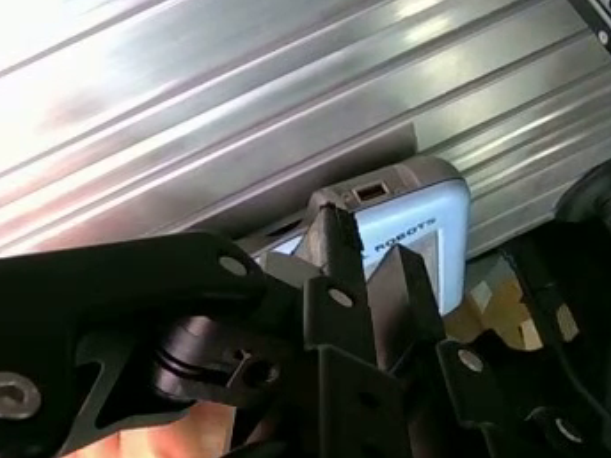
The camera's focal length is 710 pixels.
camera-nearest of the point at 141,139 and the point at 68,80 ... The point at 68,80
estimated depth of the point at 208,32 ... 22.2 cm
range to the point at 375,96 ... 27.6 cm
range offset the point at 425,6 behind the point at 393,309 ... 10.0 cm
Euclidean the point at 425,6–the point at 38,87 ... 12.9 cm
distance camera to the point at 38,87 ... 21.2 cm
